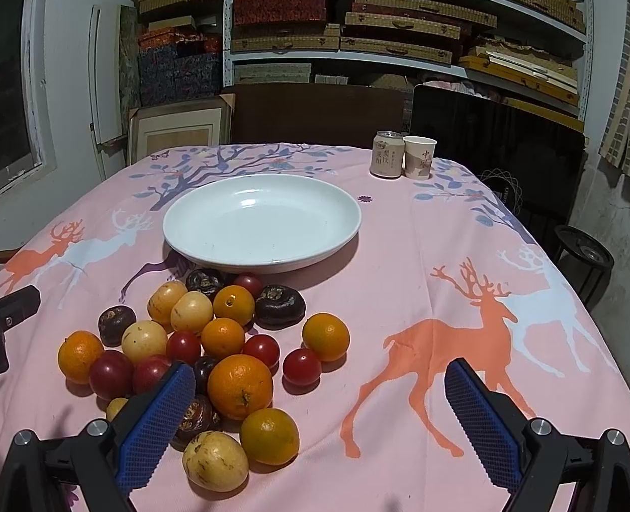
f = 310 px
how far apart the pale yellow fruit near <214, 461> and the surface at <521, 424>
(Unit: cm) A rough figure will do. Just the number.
15

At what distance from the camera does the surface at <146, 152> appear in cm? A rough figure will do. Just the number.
147

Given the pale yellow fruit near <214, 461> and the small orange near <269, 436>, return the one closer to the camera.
pale yellow fruit

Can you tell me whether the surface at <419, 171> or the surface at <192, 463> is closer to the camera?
surface at <192, 463>

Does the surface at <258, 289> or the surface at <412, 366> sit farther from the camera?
surface at <258, 289>

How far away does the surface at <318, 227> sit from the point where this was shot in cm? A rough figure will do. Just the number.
41

